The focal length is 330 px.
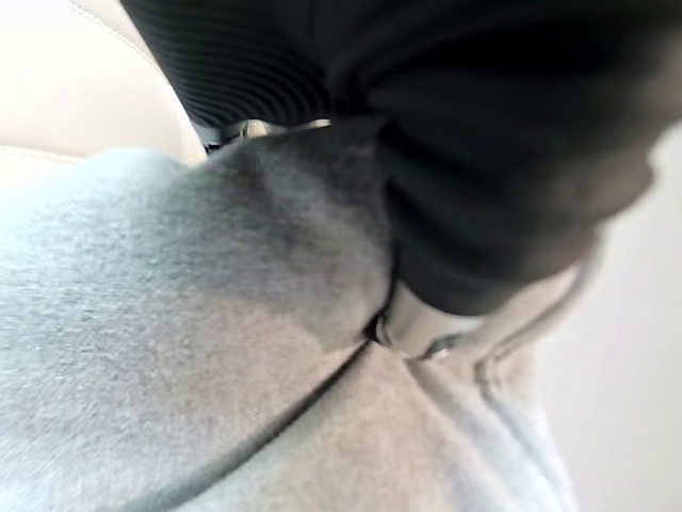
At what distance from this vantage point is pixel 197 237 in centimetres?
7.8

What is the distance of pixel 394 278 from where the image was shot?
8.3cm

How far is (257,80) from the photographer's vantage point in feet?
0.242

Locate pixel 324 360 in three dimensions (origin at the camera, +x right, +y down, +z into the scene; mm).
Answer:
(-6, 21, 83)

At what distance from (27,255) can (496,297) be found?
0.100 meters

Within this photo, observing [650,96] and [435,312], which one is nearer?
[650,96]

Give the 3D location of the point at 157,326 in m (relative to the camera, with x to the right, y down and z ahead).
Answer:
(-0.041, 0.011, 0.071)

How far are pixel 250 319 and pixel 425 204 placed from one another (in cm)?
4.5

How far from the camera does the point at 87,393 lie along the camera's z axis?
6.6cm

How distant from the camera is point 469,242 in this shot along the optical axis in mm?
65

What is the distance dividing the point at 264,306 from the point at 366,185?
0.038 metres

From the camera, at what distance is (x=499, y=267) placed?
0.216 ft

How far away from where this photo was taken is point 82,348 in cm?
6.7

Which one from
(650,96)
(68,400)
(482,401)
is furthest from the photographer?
(482,401)

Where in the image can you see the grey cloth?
(193,353)

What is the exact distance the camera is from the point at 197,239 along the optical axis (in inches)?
3.05

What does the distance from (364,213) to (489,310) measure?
3.8 cm

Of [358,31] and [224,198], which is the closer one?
[358,31]
